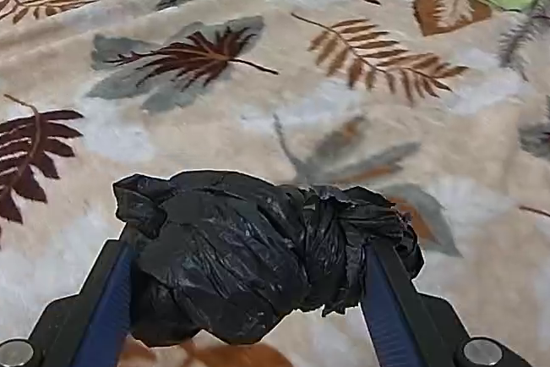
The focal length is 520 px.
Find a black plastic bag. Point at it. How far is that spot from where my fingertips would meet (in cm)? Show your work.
Where the fingertips would meet: at (248, 252), depth: about 13.1 cm
Black plastic bag: at (234, 249), depth: about 11.2 cm
Forward = object depth - fingertip depth = 11.2 - 13.1 = -1.9 cm
Right of the fingertips: about -0.3 cm
Down from the fingertips: about -0.6 cm
Total distance = sqrt(forward^2 + right^2 + down^2) = sqrt((-1.9)^2 + (-0.3)^2 + (-0.6)^2) = 2.0 cm
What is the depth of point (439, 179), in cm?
33.9
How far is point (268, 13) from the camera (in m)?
0.506
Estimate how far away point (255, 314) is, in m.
0.109
